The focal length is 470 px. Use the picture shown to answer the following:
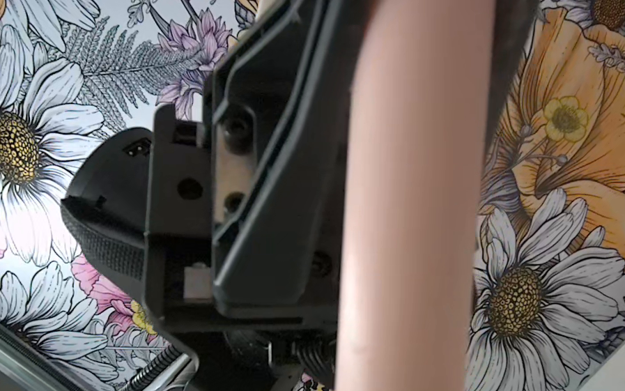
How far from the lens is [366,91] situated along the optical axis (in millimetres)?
82

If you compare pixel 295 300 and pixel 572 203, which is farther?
pixel 572 203

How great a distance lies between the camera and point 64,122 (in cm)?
77.4

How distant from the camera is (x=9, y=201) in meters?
0.81

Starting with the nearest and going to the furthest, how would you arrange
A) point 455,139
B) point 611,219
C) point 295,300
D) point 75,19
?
1. point 455,139
2. point 295,300
3. point 611,219
4. point 75,19

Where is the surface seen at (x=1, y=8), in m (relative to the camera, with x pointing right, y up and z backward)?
(-0.417, 0.232, -0.781)

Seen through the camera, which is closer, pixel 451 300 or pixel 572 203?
pixel 451 300

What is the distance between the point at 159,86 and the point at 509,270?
0.56 m

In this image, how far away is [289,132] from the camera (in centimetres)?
10.1

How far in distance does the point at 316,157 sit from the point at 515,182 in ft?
2.02

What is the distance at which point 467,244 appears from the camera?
7.6 centimetres

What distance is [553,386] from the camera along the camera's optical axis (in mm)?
641

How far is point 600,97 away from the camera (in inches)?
23.87

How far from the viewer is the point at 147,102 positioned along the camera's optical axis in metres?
0.74

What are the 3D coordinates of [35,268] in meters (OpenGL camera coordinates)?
(-0.420, -0.114, -0.810)

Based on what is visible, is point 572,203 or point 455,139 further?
point 572,203

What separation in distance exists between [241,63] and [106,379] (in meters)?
0.81

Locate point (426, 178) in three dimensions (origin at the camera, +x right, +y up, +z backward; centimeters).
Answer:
(1.9, 0.2, -7.4)

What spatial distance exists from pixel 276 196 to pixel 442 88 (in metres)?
0.04

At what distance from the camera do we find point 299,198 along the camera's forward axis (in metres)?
0.11

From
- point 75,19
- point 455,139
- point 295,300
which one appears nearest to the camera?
point 455,139
